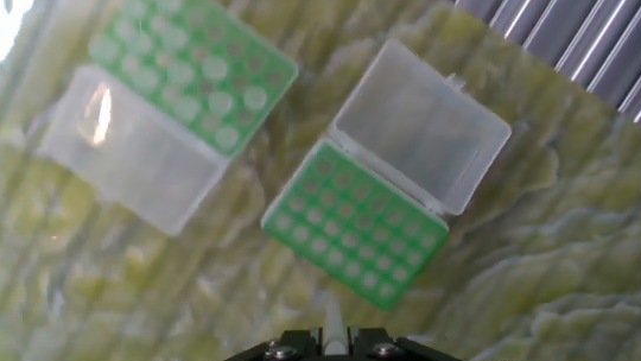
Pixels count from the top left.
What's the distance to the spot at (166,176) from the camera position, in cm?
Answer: 54.1 cm
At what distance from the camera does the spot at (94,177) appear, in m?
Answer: 0.542 m
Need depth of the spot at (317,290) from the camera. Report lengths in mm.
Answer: 568 mm
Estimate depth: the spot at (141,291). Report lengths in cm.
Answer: 56.8 cm
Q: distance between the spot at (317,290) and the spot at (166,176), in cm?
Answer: 19.4 cm
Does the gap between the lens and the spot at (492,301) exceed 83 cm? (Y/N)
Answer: N
